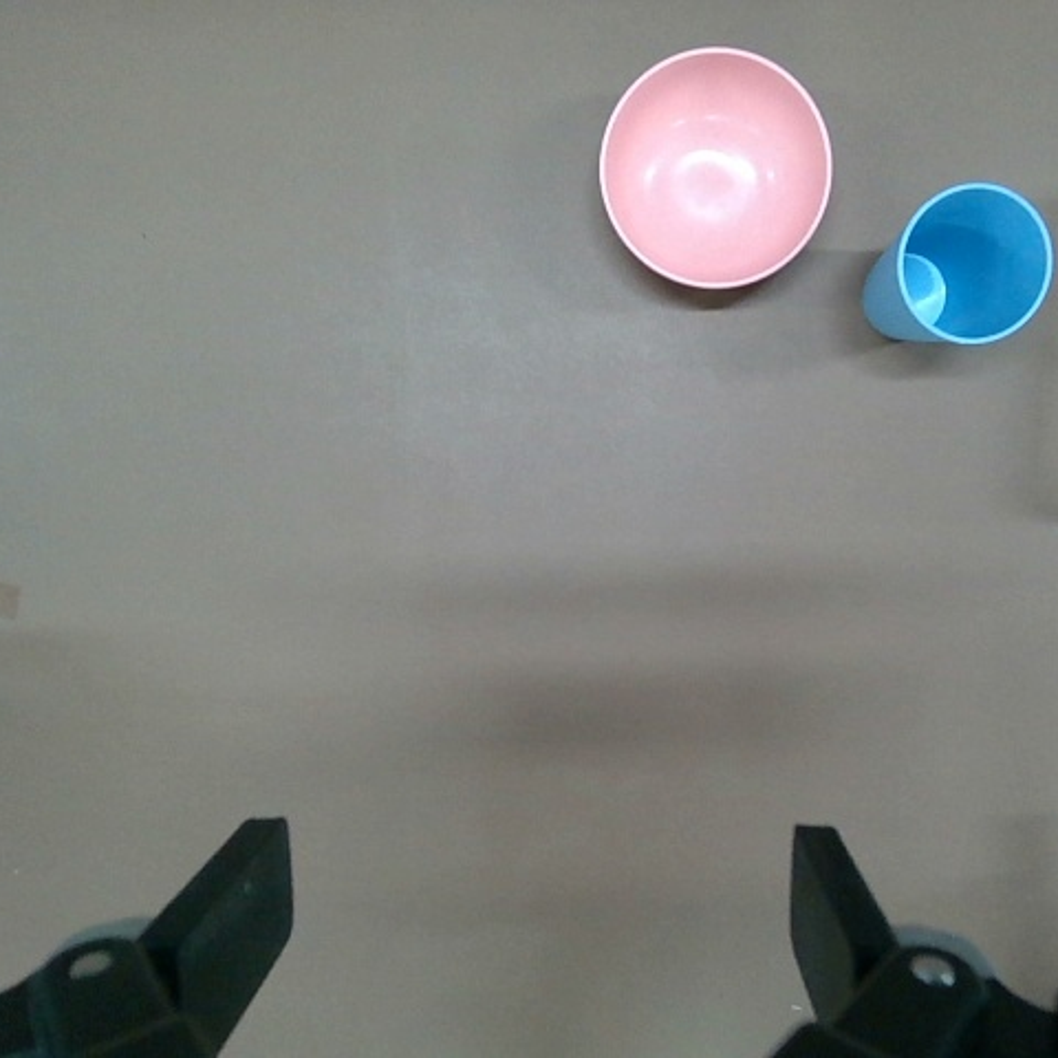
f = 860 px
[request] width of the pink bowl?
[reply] Something like 133 millimeters.
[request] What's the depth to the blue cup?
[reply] Maybe 526 millimeters.
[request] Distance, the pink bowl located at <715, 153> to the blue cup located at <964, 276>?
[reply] My estimate is 172 millimeters.
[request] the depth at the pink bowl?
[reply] Roughly 527 millimeters from the viewpoint.
